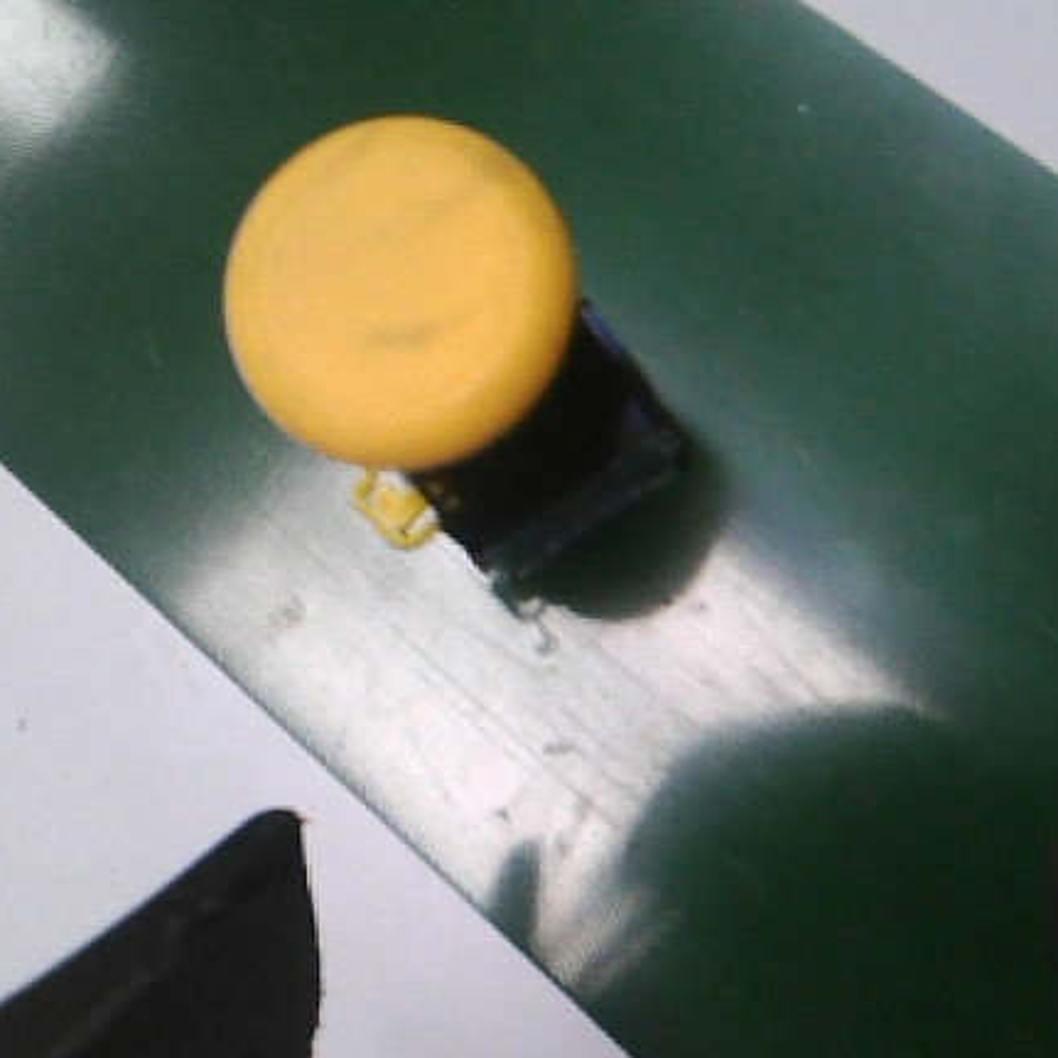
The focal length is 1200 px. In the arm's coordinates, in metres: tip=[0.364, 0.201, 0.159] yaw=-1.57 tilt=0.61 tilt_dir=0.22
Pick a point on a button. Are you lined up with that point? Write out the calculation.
Button: at (403, 293)
Where the gripper would land if lowered straight down: (759, 874)
Offset right in the image ≈ -0.023 m
Offset up in the image ≈ 0.055 m
Image right, in the arm's axes = (cos(yaw), sin(yaw)) = (cos(-1.57), sin(-1.57)) = (0.001, -1.000)
Image up, in the arm's axes = (-sin(yaw), cos(yaw)) = (1.000, 0.001)
Move = offset right × image right + offset up × image up = -0.023 × (0.001, -1.000) + 0.055 × (1.000, 0.001) = (0.055, 0.023) m
New position = tip + move = (0.364, 0.201) + (0.055, 0.023) = (0.419, 0.224) m
Length of the move = √(0.055² + 0.023²) = 0.060 m
Lined up (within 0.02 m)? 0.060 ≥ 0.02, so no
